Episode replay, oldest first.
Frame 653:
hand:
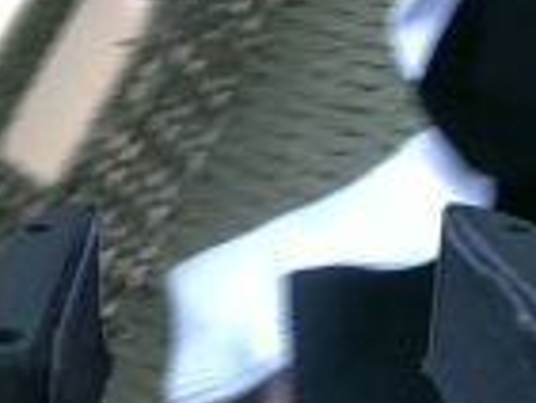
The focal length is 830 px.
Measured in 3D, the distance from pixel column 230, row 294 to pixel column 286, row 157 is 6 cm.
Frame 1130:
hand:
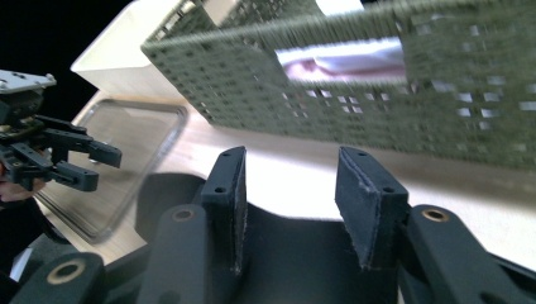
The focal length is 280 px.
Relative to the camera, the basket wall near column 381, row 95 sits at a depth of 17 cm.
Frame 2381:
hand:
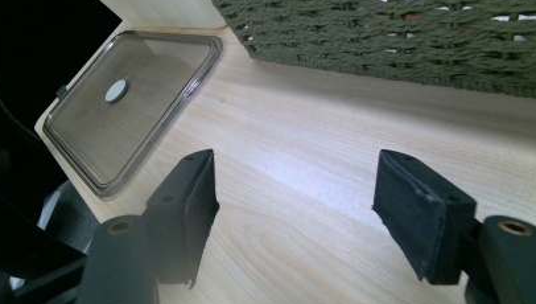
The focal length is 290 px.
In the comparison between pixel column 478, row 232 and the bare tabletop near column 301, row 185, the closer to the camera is pixel column 478, row 232.
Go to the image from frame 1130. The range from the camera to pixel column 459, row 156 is 18 cm.
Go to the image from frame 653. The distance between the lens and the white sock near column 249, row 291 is 28 cm.
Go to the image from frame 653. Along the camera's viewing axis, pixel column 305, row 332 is 24 cm out.
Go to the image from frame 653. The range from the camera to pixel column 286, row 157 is 32 cm.
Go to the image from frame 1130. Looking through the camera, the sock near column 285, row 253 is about 20 cm away.
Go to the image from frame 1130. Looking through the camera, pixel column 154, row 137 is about 38 cm away.
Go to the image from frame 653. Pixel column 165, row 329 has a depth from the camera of 31 cm.
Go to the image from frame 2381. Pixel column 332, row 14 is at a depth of 16 cm.
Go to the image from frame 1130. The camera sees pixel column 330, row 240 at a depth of 19 cm.
